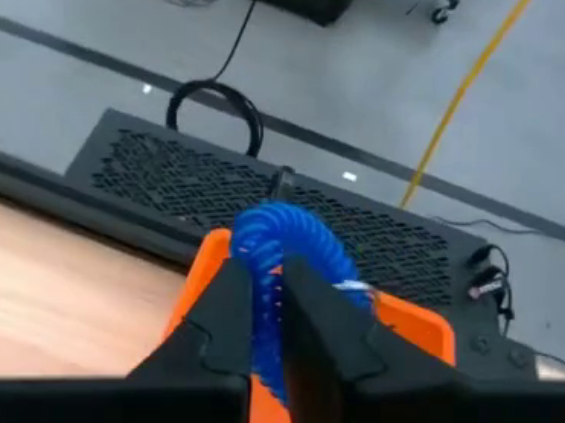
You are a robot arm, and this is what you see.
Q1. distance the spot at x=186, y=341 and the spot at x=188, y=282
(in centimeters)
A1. I get 13.4 cm.

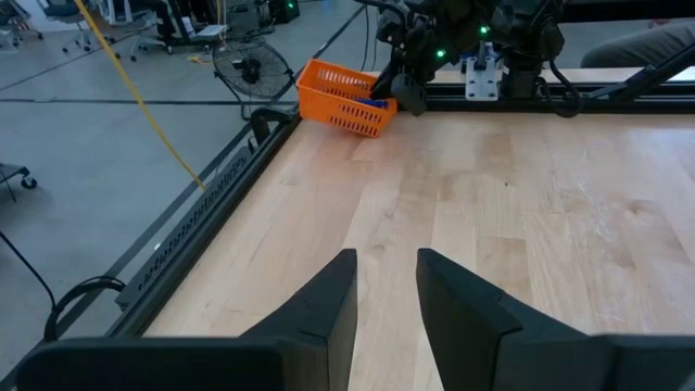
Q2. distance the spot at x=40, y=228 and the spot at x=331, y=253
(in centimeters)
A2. I get 235.6 cm.

